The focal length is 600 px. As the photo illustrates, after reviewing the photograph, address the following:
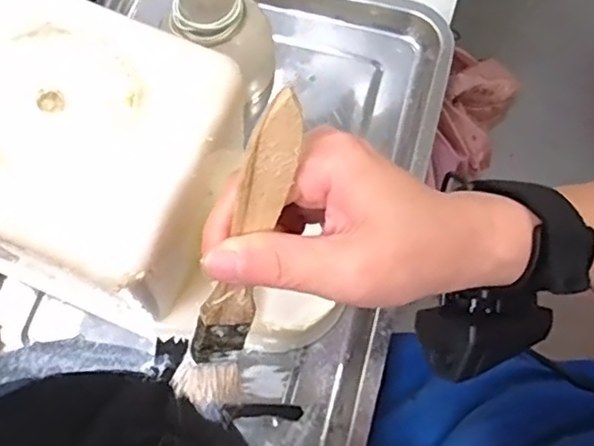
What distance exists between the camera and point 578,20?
5.045 feet

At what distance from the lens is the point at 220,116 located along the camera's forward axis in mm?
288

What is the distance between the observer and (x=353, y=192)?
21.5 centimetres

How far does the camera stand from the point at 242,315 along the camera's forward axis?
0.808ft

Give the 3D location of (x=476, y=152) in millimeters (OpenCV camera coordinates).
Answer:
(367, -146, 1240)

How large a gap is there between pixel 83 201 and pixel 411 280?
15.0 centimetres

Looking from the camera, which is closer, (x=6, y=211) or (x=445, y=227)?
(x=445, y=227)

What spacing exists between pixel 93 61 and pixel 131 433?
0.172m

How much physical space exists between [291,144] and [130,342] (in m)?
0.255

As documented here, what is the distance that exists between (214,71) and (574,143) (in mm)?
1405

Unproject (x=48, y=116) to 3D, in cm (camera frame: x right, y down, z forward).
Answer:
(-11.9, -5.1, 28.0)

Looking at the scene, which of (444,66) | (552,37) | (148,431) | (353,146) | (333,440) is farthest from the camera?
(552,37)

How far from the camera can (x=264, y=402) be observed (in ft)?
1.322

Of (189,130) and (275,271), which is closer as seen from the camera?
(275,271)

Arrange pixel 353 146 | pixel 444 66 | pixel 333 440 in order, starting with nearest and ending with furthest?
pixel 353 146 → pixel 333 440 → pixel 444 66

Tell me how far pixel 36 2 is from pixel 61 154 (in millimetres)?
86

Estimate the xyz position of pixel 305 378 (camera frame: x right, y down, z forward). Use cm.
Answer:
(0.5, 10.4, 41.2)

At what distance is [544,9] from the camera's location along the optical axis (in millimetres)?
1552

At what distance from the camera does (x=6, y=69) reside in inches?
11.14

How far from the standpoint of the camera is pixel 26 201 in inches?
10.48

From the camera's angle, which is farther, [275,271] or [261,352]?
[261,352]

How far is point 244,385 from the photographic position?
40.9 centimetres
